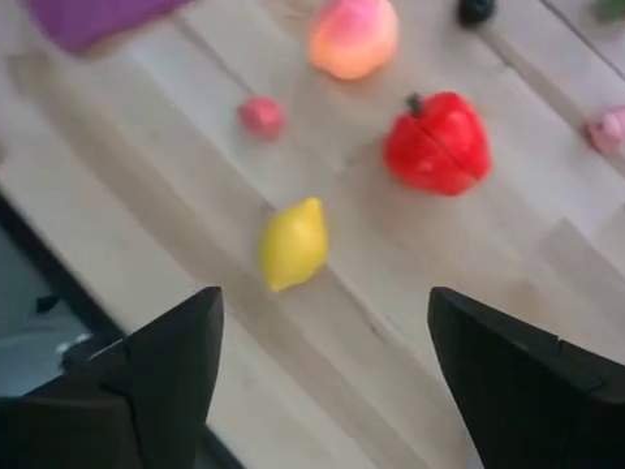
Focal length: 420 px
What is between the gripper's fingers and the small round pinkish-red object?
A yellow lemon.
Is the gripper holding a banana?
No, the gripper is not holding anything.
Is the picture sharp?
The picture is rather soft and blurry, especially toward the top and edges.
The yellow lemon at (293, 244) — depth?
0.258 metres
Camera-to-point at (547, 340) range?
0.076 metres
